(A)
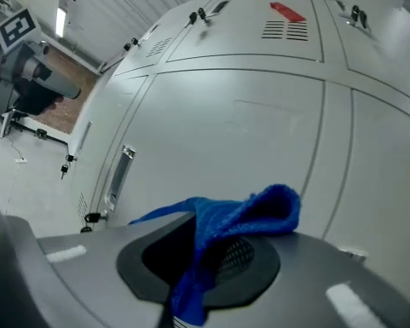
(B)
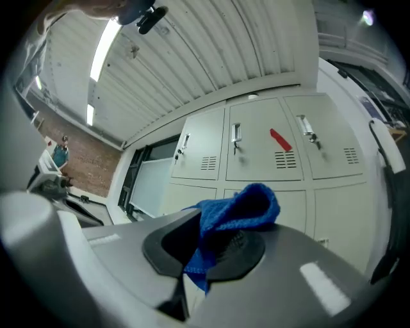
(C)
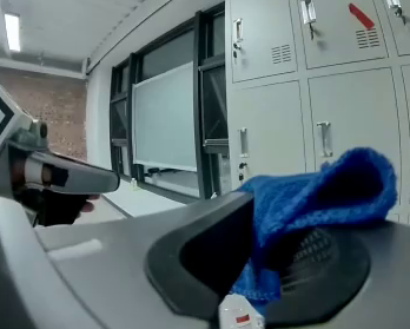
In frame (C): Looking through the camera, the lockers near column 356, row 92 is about 34.5 cm away.
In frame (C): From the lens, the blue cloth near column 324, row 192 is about 7.0 cm away.
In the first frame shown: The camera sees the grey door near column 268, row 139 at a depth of 10.9 cm.
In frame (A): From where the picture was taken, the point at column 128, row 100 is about 22.7 cm away.
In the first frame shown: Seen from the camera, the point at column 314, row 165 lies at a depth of 8.9 cm.
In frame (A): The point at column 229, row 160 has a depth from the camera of 12.1 cm.
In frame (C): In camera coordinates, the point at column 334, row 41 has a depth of 34.0 cm.
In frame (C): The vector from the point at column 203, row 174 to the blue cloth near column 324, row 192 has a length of 172.1 cm.
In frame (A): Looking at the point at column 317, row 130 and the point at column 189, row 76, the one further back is the point at column 189, row 76.
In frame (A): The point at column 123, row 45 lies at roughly 177.8 cm from the camera.
